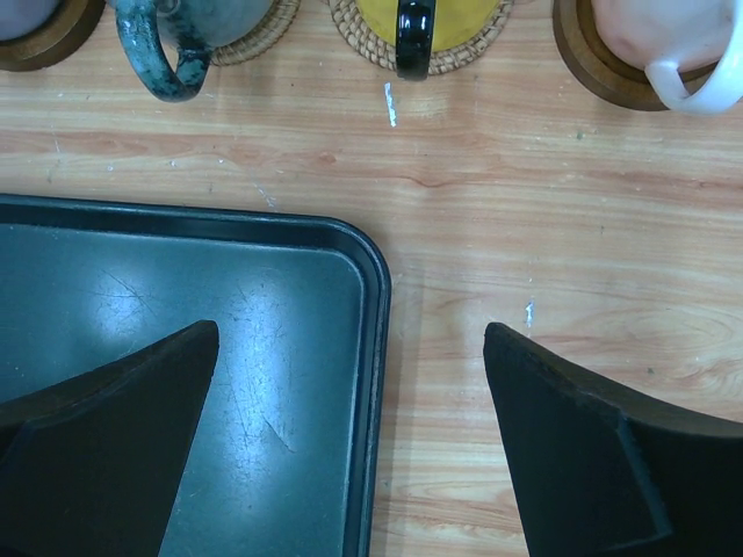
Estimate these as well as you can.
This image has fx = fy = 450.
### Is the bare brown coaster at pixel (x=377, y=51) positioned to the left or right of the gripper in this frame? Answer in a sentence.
To bring the tool in line with the bare brown coaster at pixel (x=377, y=51), nudge it right.

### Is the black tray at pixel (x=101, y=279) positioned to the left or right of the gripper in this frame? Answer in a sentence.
To bring the tool in line with the black tray at pixel (x=101, y=279), nudge it left.

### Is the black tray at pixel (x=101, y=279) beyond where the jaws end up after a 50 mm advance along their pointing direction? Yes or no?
Yes.

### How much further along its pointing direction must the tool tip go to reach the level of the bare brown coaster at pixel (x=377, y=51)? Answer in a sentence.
The gripper's remaining advance to be level with the bare brown coaster at pixel (x=377, y=51) is 18.1 cm.

